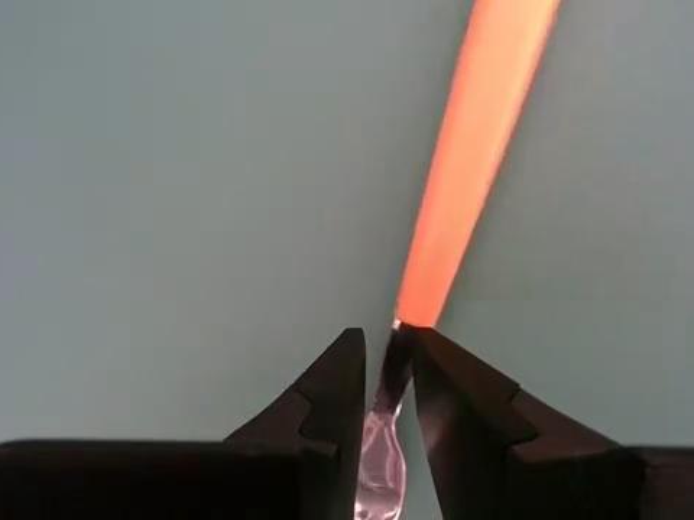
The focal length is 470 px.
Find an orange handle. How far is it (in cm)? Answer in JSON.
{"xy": [509, 22], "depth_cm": 11.1}
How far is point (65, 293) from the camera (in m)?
0.141
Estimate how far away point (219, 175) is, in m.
0.136
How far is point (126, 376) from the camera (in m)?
0.135
